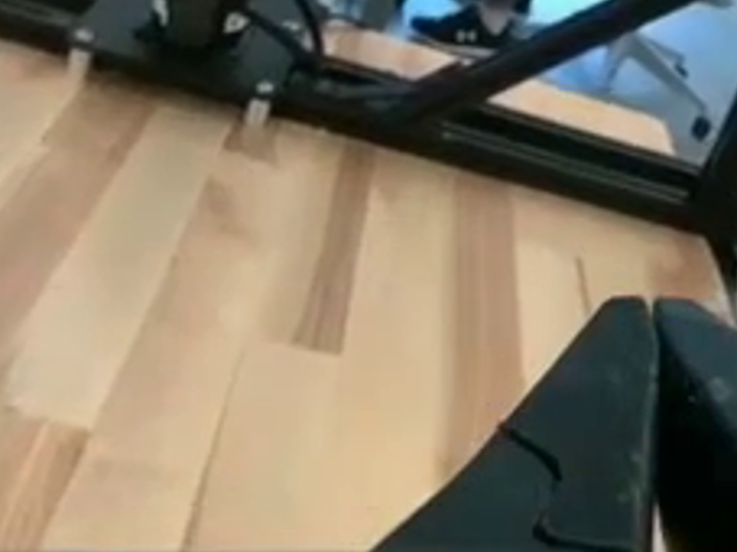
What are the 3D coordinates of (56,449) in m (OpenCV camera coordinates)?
(-0.111, 0.062, 0.421)

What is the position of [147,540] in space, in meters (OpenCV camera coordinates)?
(-0.074, 0.091, 0.397)

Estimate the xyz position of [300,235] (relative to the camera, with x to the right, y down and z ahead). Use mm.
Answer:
(-34, -23, 574)

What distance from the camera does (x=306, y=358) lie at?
0.494m

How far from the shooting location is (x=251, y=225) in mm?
571

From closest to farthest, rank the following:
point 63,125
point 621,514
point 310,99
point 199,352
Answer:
1. point 621,514
2. point 199,352
3. point 63,125
4. point 310,99

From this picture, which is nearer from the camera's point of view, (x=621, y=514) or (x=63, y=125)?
(x=621, y=514)

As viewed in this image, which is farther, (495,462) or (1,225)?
(1,225)

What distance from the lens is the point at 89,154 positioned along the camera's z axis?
1.930ft

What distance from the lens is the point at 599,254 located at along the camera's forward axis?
0.638m

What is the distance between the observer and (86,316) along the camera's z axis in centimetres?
48.2

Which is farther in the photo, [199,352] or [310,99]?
[310,99]

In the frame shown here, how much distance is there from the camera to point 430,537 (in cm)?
6.3

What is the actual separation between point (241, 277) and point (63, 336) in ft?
0.305

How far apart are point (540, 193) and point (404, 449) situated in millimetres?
273

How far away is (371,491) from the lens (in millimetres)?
438

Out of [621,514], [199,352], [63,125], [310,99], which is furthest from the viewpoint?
[310,99]

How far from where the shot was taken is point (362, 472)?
44.6 cm

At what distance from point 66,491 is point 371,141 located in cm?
33.6

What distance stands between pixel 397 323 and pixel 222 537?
161 millimetres

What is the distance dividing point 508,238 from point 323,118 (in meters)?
0.144

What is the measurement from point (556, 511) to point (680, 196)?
0.667 meters

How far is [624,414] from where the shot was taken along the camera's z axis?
0.252 ft
